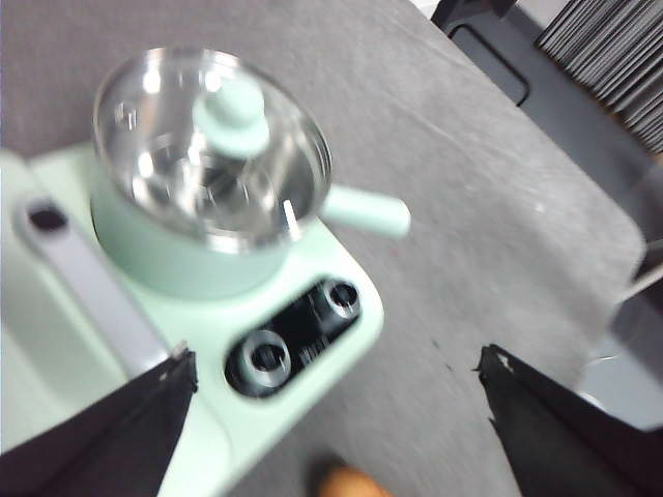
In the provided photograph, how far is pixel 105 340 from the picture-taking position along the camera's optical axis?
24.6 cm

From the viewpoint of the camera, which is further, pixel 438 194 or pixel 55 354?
pixel 438 194

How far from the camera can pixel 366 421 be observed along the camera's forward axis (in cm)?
41.6

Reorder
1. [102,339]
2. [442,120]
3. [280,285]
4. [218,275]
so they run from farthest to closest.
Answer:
[442,120] → [280,285] → [218,275] → [102,339]

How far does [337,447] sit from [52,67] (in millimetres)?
449

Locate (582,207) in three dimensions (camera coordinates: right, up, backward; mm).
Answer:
(387, 66, -752)

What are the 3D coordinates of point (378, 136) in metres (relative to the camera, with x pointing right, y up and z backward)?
(0.052, 0.151, -0.627)

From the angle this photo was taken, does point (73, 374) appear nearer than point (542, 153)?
Yes

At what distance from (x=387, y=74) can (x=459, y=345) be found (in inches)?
16.75

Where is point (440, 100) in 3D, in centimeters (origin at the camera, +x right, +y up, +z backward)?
(15.8, 23.1, -73.5)

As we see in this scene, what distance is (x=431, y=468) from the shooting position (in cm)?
41.8

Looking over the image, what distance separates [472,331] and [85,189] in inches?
15.76

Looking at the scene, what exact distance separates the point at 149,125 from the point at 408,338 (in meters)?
0.313

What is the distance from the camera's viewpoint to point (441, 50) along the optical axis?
82.2 centimetres

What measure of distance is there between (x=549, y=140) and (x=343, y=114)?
1.348 ft

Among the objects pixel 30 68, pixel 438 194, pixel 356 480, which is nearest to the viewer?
pixel 356 480

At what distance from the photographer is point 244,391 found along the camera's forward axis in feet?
1.069

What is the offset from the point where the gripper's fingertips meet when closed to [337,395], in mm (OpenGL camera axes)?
(-3, -100, -294)

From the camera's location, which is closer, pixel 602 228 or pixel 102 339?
pixel 102 339

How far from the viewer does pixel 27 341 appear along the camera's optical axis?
259 mm

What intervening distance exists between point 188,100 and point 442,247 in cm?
35.2

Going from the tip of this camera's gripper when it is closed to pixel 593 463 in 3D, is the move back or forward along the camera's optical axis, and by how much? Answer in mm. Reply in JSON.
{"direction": "back", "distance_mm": 47}

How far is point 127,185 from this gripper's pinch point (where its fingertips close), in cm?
20.2

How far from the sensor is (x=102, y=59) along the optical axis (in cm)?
49.5

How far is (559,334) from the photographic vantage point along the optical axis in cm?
57.5

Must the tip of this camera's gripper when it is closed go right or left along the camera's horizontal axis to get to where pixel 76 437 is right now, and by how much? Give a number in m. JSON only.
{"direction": "left", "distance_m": 0.046}

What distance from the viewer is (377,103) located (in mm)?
664
